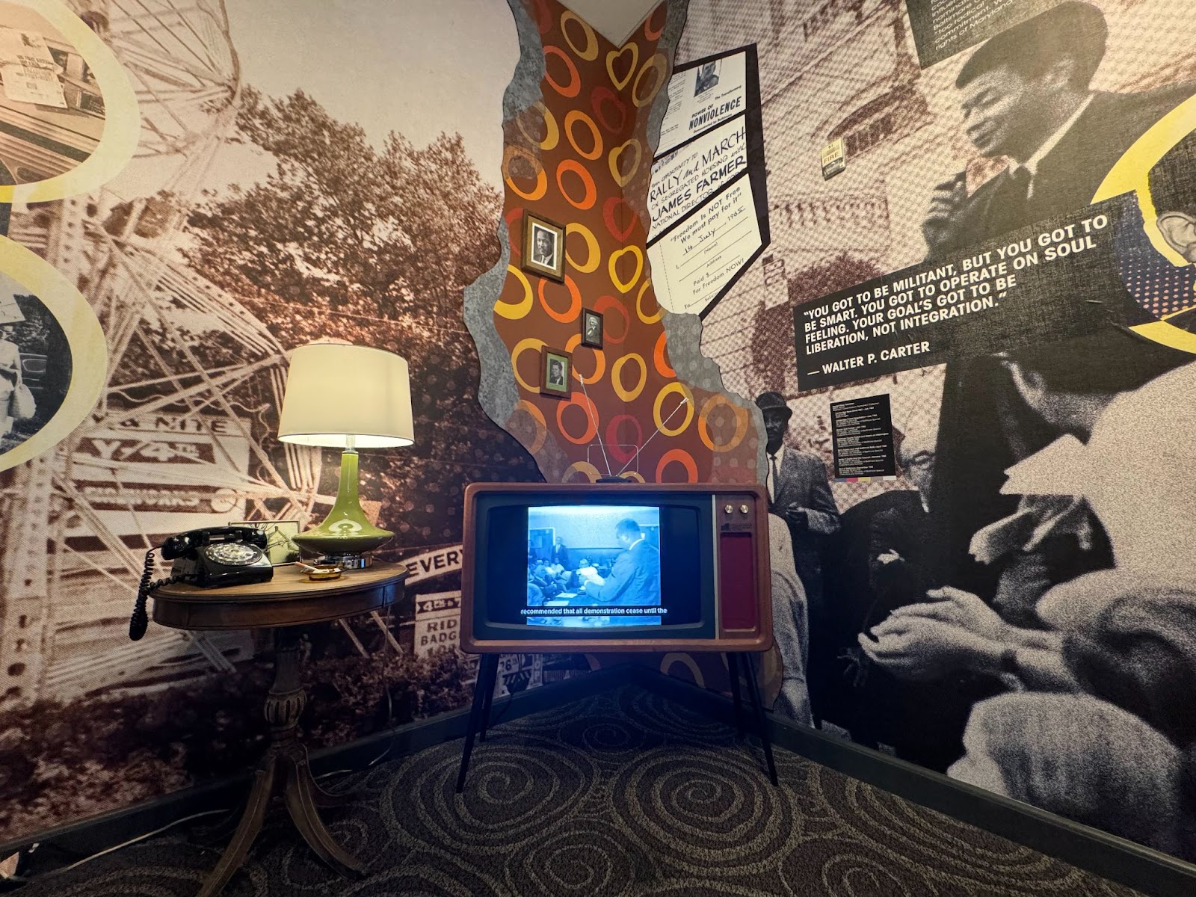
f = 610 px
**Question:** Can you tell how far the table lamp at 346,424 is from the camera, in feet?
**Answer:** The camera sees the table lamp at 346,424 at a depth of 4.4 feet.

**Question:** What's the distance to the black rotary telephone at 205,565 from the camera position, in feet?
**Answer:** The black rotary telephone at 205,565 sits 3.9 feet from the camera.

**Question:** In this picture, how far from the camera is the vintage television set at 616,568, in feet?
**Answer:** Judging by eye, the vintage television set at 616,568 is 5.1 feet from the camera.

